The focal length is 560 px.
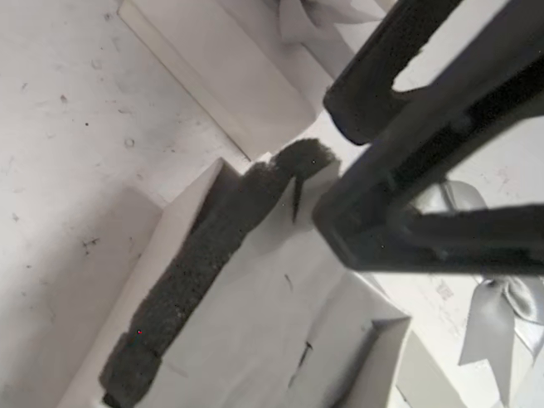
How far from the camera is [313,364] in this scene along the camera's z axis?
15.5 centimetres

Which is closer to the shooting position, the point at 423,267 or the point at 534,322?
the point at 423,267

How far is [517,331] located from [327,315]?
93 mm

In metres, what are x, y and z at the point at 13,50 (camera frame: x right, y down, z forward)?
(-0.082, -0.046, 0.164)

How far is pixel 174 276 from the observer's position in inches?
4.50

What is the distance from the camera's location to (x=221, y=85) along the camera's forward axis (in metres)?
0.193

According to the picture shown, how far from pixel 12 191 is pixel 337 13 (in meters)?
0.122

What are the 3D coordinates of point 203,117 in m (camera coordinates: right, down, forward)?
(-0.026, -0.030, 0.203)

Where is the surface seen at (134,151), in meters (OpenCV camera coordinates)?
(-0.045, -0.016, 0.177)

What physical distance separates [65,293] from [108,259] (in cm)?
1.7

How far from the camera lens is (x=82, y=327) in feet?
0.471

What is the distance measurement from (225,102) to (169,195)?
39mm

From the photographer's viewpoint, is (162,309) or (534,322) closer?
(162,309)

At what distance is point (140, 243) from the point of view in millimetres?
165

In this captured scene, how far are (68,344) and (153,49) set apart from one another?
0.348 feet

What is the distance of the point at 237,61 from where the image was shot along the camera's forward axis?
18.5cm

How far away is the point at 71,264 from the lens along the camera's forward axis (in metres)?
0.149

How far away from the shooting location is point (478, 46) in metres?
0.088

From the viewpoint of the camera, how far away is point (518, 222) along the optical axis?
0.338ft

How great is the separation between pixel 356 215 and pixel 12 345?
0.290 feet
